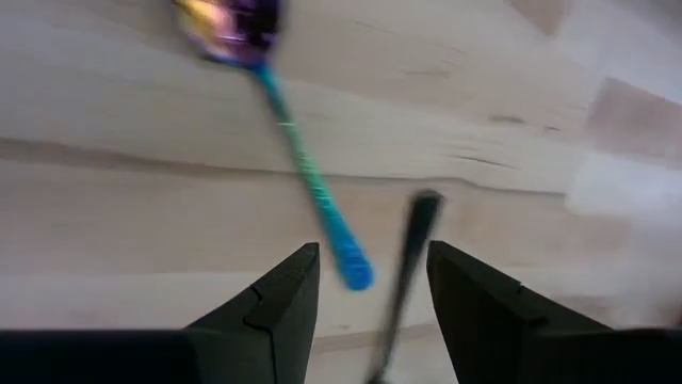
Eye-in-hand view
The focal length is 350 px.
the point at (158, 200)–the dark spoon handle seen at (413, 254) distance: 13.3 centimeters
camera depth of the blue spoon seen at (310, 182): 15.6 centimeters
closer to camera (the point at (158, 200) vs the dark spoon handle seen at (413, 254)): the point at (158, 200)
the point at (90, 18) distance from lens: 10.5 centimeters
the point at (568, 76) distance from lens: 18.8 centimeters
the point at (355, 214) range from camera: 17.2 centimeters
the point at (649, 209) compared to the point at (409, 240), nearer: the point at (409, 240)
